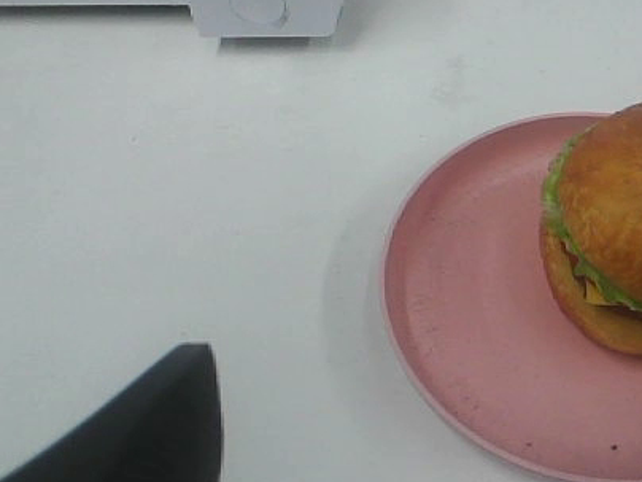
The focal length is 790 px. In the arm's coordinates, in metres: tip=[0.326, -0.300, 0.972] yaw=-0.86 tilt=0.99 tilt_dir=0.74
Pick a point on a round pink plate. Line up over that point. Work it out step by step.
Round pink plate: at (466, 307)
Going straight down, the gripper lands: below the image
Gap right in the image ~ 0.016 m
Gap up in the image ~ 0.139 m
Image right, in the arm's axes = (cos(yaw), sin(yaw)) = (cos(-0.86), sin(-0.86)) = (0.652, -0.758)
Image up, in the arm's axes = (-sin(yaw), cos(yaw)) = (0.758, 0.652)
Move = gap right * image right + gap up * image up = 0.016 * (0.652, -0.758) + 0.139 * (0.758, 0.652) = (0.116, 0.079) m
New position = tip + move = (0.326, -0.300) + (0.116, 0.079) = (0.442, -0.221) m
Length of the move = sqrt(0.116**2 + 0.079**2) = 0.140 m
Lined up to begin with (within 0.02 m)? 0.140 >= 0.02, so no
